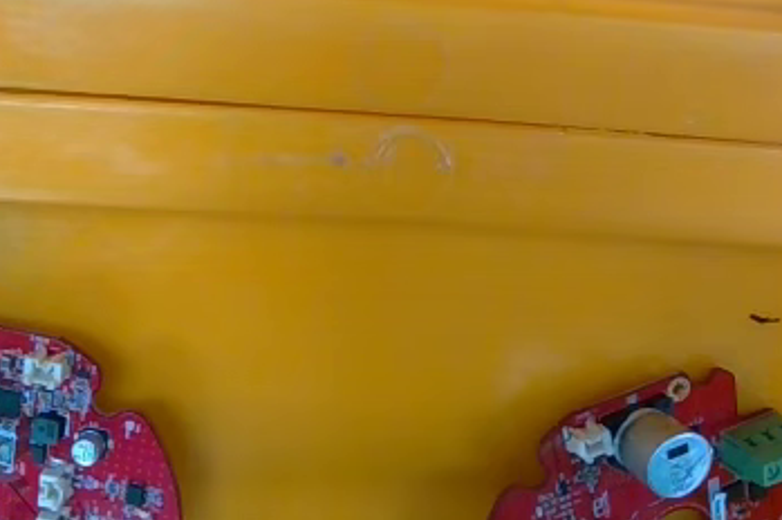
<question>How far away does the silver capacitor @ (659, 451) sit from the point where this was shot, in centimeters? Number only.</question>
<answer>18.9</answer>
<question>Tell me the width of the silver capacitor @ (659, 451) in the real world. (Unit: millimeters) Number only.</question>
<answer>21</answer>
